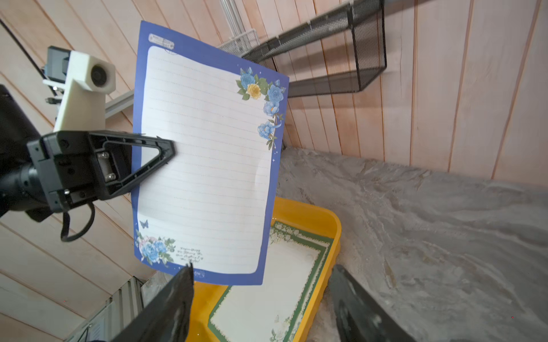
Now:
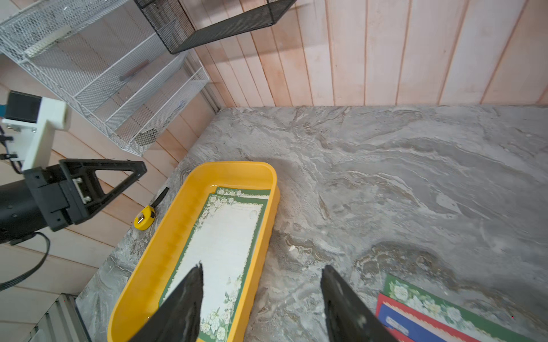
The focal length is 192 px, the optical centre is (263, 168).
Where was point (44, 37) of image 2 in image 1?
hidden
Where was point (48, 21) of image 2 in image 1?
hidden
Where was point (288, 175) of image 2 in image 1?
[350, 228]
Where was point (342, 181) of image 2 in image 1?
[415, 252]
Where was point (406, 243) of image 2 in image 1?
out of view
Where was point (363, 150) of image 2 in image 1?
[444, 222]
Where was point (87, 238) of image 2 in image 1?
hidden
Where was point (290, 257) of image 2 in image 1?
hidden
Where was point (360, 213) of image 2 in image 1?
[436, 295]
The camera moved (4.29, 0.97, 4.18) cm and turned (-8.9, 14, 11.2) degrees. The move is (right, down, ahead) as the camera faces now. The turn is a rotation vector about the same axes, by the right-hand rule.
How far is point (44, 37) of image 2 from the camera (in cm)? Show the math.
Match in image 1: hidden, so can't triangulate
Depth by eye ≈ 36.7 cm
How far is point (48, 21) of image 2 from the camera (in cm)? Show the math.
Match in image 1: hidden, so can't triangulate
Depth by eye ≈ 36.6 cm
